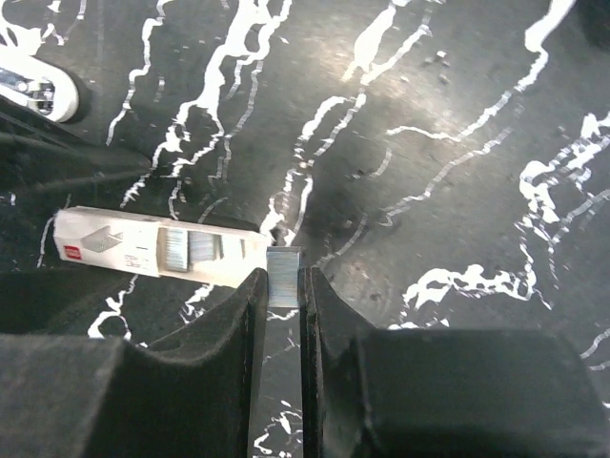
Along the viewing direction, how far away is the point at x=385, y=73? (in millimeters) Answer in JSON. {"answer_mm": 171}
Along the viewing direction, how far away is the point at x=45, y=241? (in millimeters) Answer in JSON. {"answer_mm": 219}
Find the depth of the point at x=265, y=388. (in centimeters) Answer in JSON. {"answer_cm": 23.1}
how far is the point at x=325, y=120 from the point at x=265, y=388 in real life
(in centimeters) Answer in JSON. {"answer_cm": 16.2}
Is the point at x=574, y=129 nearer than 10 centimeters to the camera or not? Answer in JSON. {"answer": false}
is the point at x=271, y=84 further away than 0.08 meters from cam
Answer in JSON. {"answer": true}
